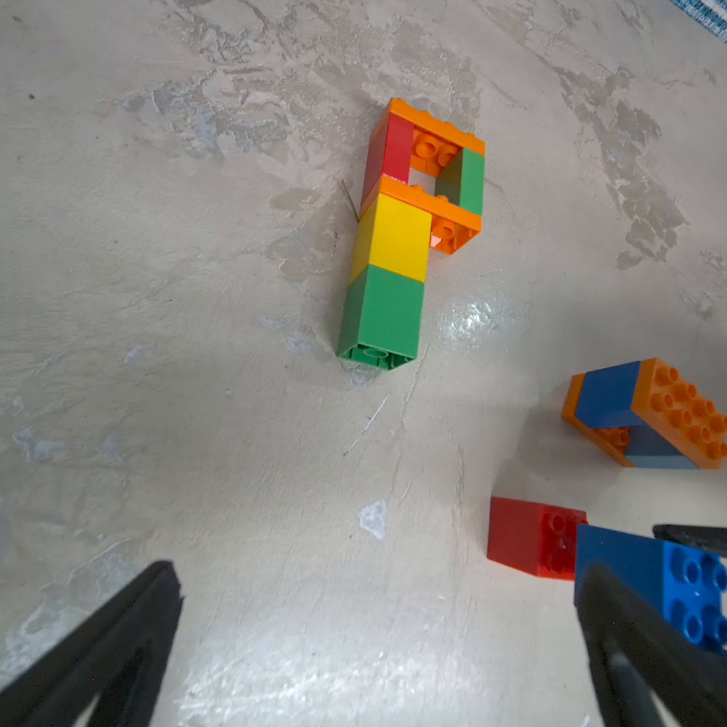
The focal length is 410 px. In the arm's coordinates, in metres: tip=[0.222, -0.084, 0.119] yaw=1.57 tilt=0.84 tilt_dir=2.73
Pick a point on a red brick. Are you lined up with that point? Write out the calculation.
Red brick: pixel (530, 537)
Going straight down, the gripper lands at: (290, 533)
Gap right in the image ≈ 0.113 m
Gap up in the image ≈ -0.004 m
Image right, in the arm's axes = (cos(yaw), sin(yaw)) = (cos(1.57), sin(1.57)) = (0.001, 1.000)
Image up, in the arm's axes = (-sin(yaw), cos(yaw)) = (-1.000, 0.001)
Move = gap right × image right + gap up × image up = 0.113 × (0.001, 1.000) + (-0.004) × (-1.000, 0.001) = (0.004, 0.113) m
Goal = tip + move = (0.222, -0.084) + (0.004, 0.113) = (0.226, 0.029) m
Length of the move = √(0.004² + 0.113²) = 0.113 m
Lined up (within 0.02 m)? 0.113 ≥ 0.02, so no
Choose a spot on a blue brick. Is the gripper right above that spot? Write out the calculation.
Blue brick: pixel (656, 580)
Going straight down, the gripper lands at: (290, 533)
Gap right in the image ≈ 0.118 m
Gap up in the image ≈ -0.012 m
Image right, in the arm's axes = (cos(yaw), sin(yaw)) = (cos(1.57), sin(1.57)) = (0.001, 1.000)
Image up, in the arm's axes = (-sin(yaw), cos(yaw)) = (-1.000, 0.001)
Move = gap right × image right + gap up × image up = 0.118 × (0.001, 1.000) + (-0.012) × (-1.000, 0.001) = (0.012, 0.118) m
Goal = tip + move = (0.222, -0.084) + (0.012, 0.118) = (0.234, 0.034) m
Length of the move = √(0.012² + 0.118²) = 0.119 m
Lined up (within 0.02 m)? 0.119 ≥ 0.02, so no
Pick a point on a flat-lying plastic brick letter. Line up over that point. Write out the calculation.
Flat-lying plastic brick letter: pixel (394, 234)
Going straight down, the gripper lands at: (290, 533)
Gap right in the image ≈ 0.040 m
Gap up in the image ≈ 0.135 m
Image right, in the arm's axes = (cos(yaw), sin(yaw)) = (cos(1.57), sin(1.57)) = (0.001, 1.000)
Image up, in the arm's axes = (-sin(yaw), cos(yaw)) = (-1.000, 0.001)
Move = gap right × image right + gap up × image up = 0.040 × (0.001, 1.000) + 0.135 × (-1.000, 0.001) = (-0.135, 0.040) m
Goal = tip + move = (0.222, -0.084) + (-0.135, 0.040) = (0.087, -0.044) m
Length of the move = √((-0.135)² + 0.040²) = 0.141 m
Lined up already (within 0.02 m)? 0.141 ≥ 0.02, so no
